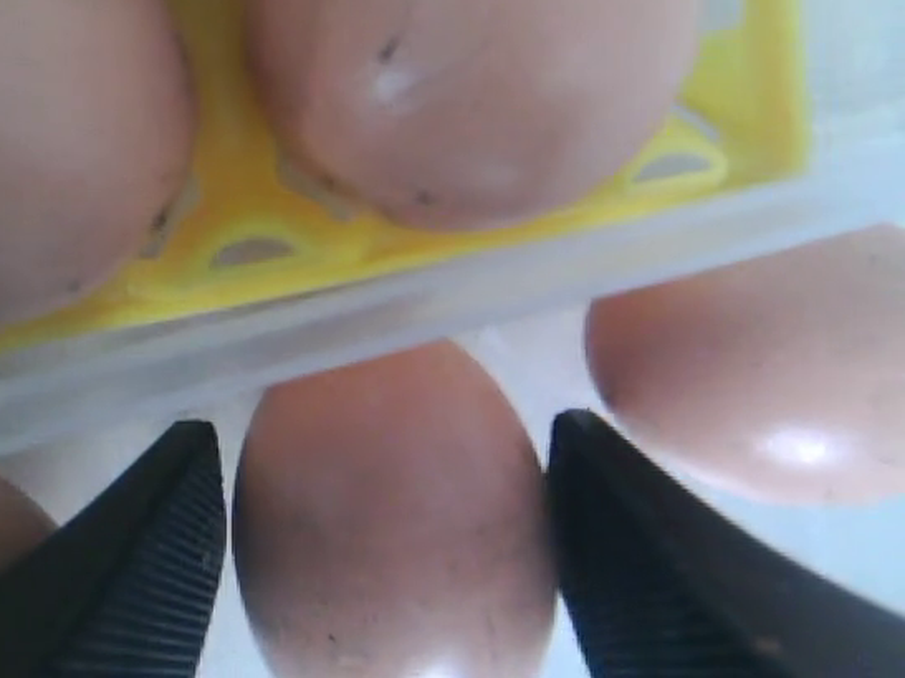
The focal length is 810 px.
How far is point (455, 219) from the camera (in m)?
0.08
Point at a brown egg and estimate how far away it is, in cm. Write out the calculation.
Pixel: (396, 544)
Opposite edges: (235, 510), (545, 510)
Apparent size = 545 - 235 = 310 px
Real size ≈ 3.9 cm
Depth = focal length · real size / apparent size = 810 · 3.9 / 310 = 10.2 cm
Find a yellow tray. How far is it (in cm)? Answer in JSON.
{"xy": [248, 240], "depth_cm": 8.9}
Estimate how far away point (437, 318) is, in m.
0.14
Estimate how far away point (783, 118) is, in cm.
10.9
